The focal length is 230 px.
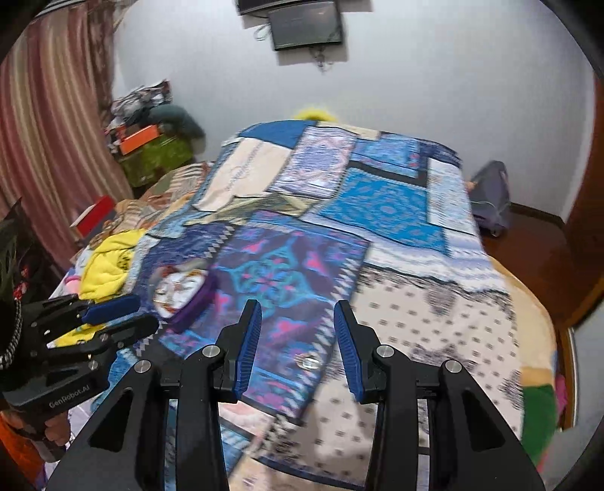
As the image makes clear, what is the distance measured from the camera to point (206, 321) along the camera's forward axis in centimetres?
26.5

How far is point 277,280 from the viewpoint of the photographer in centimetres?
28.5

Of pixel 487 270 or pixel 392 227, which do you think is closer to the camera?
pixel 487 270

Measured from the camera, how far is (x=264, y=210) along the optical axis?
404mm

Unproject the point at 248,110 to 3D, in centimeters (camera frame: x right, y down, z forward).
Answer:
(-30.3, -92.9, 133.8)

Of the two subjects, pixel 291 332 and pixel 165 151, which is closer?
pixel 291 332

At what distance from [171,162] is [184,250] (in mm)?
1469

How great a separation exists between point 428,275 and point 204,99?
1.75 metres

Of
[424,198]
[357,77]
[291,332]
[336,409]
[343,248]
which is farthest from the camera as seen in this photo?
[357,77]

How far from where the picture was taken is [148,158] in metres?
1.27

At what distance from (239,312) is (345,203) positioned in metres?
0.33

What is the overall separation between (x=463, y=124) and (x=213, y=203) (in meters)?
1.40

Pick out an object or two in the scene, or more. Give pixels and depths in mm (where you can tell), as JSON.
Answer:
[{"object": "box", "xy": [183, 298], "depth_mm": 265}, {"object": "bed", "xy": [415, 302], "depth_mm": 241}, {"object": "ring", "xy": [310, 363]}]

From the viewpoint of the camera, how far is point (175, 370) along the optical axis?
0.07m

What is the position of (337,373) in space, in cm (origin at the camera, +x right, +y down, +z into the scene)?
(4.5, 12.9, 21.7)

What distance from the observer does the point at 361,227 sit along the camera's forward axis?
0.39m

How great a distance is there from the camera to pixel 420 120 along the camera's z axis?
105.7 cm

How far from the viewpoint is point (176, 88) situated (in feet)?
4.24
